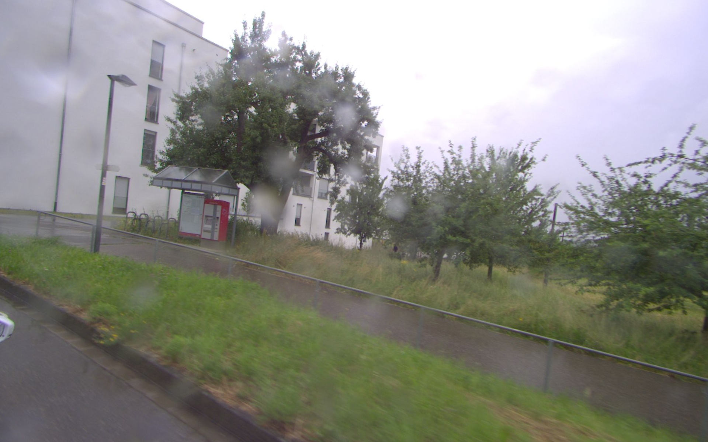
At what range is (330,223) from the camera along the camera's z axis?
4516 centimetres

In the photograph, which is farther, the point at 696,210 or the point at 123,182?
the point at 123,182

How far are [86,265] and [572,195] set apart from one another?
16.0m

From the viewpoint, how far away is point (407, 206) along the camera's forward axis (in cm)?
1341

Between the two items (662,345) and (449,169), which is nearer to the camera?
(662,345)

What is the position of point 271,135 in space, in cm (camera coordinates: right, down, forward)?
(-334, -365, 1443)

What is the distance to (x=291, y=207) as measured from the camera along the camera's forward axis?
39.7 meters

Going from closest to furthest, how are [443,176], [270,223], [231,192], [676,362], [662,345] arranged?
[676,362], [662,345], [231,192], [443,176], [270,223]

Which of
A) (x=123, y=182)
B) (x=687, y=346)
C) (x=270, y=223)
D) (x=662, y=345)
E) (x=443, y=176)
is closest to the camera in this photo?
(x=662, y=345)

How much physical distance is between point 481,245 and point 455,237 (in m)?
0.99

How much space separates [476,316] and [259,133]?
33.5 feet

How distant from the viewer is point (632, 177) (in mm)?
12118

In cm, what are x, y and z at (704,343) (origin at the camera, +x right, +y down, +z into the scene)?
(956, 297, 996)

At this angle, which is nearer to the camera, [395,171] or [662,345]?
[662,345]

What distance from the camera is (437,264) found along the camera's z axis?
15.1 m

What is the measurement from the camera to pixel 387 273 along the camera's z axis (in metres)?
15.2

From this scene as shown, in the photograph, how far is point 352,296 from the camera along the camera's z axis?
10855 millimetres

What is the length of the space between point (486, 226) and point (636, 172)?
5820mm

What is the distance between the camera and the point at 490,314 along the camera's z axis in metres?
10.4

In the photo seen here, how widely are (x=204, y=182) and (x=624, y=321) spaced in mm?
14916

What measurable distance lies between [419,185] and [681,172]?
869 cm

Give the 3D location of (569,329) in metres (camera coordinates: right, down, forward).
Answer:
(5.80, 2.56, 9.85)

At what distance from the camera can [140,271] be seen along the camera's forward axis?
238 inches
